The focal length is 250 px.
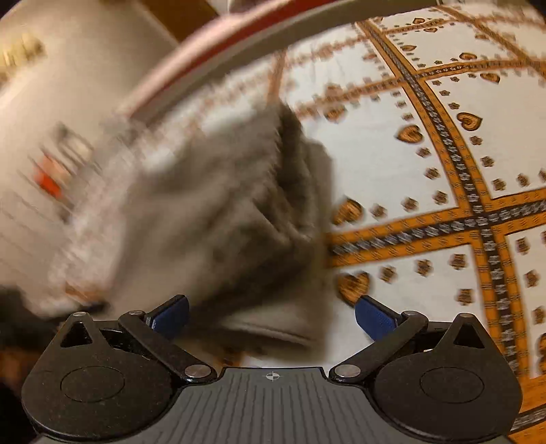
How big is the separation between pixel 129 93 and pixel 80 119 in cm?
85.0

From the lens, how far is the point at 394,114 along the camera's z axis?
21.3 centimetres

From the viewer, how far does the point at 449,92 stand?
0.613 feet

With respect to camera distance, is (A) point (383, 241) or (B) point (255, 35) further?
(B) point (255, 35)

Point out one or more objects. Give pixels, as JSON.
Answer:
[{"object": "pants", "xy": [222, 204]}]

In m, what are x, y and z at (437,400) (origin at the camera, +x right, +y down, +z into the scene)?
(0.036, 0.036, 0.038)

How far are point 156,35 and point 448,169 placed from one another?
478.8cm

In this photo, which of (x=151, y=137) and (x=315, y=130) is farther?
(x=151, y=137)

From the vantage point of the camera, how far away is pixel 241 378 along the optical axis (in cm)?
5.6

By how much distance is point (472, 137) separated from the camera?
15.6 centimetres

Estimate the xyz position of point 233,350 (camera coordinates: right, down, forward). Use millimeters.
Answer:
(-27, 79, 163)

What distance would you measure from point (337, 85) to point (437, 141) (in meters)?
0.173

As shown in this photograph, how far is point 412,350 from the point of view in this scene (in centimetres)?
7.1

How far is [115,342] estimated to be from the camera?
71 mm

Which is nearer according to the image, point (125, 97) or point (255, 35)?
point (255, 35)

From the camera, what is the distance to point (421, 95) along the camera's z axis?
205 millimetres

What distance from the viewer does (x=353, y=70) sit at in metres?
0.288

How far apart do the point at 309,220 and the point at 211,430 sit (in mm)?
140
